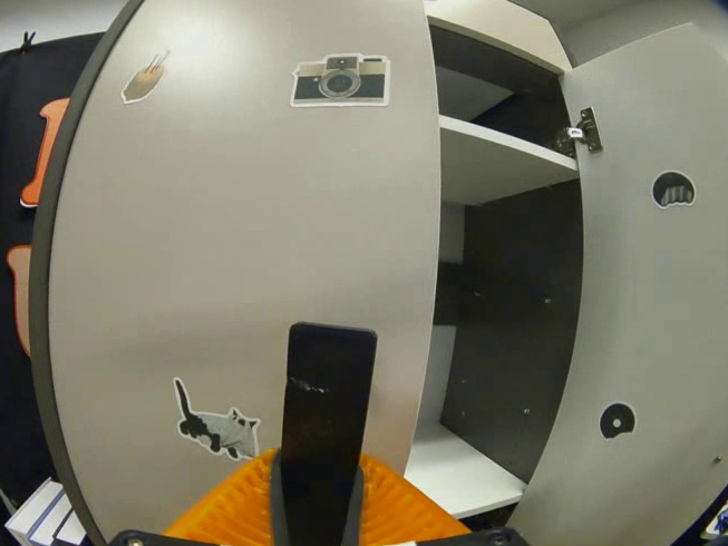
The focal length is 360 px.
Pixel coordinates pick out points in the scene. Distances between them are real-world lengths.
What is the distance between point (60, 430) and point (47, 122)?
0.757m

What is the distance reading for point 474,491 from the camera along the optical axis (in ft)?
1.173

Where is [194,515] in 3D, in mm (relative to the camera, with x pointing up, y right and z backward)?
(-83, -47, -74)

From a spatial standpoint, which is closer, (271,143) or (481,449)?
(271,143)

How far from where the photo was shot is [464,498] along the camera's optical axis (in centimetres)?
34.3

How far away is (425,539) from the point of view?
0.231 feet

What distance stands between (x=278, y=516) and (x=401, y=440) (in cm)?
10.4

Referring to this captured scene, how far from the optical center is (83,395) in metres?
0.180

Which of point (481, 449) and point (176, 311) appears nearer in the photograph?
point (176, 311)

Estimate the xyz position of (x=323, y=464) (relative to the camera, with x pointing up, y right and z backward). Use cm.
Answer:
(-8.4, -1.3, -11.9)

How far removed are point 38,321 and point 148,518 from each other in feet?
0.670

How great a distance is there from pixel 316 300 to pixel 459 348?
19.12 inches

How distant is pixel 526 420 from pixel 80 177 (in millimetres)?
561

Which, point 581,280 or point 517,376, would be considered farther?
point 517,376

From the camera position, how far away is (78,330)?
180mm

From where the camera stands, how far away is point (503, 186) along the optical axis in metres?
0.471

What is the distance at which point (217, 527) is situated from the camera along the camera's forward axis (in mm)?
70

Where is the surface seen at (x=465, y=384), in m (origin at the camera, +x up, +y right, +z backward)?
(-0.214, 0.179, -0.569)

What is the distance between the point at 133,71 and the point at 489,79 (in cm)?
44.5

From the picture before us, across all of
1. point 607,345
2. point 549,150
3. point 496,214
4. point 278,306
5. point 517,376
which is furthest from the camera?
point 496,214

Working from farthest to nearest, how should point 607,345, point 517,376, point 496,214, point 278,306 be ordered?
point 496,214, point 517,376, point 607,345, point 278,306

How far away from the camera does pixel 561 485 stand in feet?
0.983

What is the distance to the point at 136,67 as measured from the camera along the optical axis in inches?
7.39
